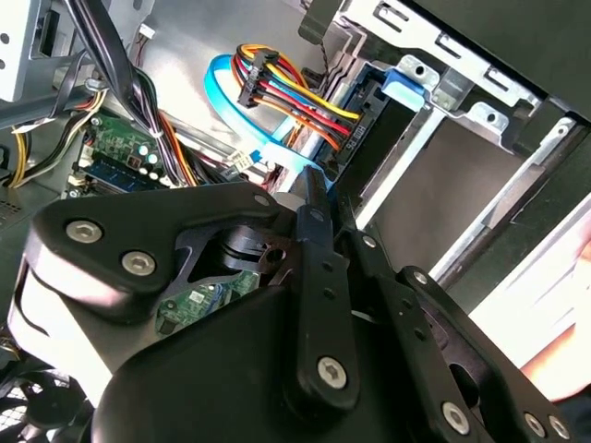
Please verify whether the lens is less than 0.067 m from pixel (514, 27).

no

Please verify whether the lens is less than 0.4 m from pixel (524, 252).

yes

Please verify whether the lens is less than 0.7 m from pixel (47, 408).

yes

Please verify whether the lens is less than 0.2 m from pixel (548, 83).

yes

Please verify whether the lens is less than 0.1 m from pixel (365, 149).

no

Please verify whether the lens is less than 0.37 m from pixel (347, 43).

yes

